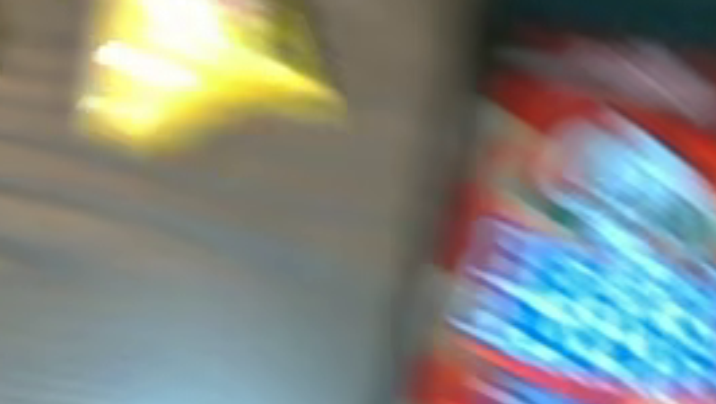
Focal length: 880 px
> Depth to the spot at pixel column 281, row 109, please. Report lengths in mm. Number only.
271
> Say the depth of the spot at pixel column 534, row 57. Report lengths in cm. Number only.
20.5
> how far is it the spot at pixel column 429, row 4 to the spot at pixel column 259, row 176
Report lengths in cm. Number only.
7.5
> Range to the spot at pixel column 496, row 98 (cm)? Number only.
20.4
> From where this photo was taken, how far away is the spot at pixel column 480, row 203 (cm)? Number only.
19.8
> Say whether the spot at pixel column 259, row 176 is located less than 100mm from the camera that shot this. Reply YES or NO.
NO
